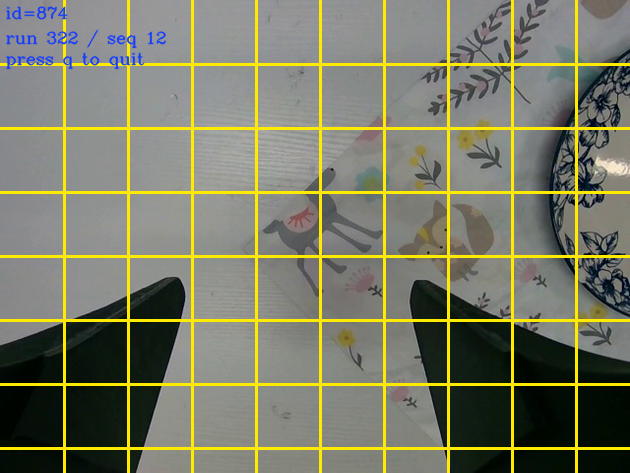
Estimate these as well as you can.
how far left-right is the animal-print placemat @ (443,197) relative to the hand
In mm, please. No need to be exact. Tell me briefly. 105 mm right, roughly.
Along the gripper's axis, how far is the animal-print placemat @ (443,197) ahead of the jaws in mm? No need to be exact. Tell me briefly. 130 mm in the pointing direction.
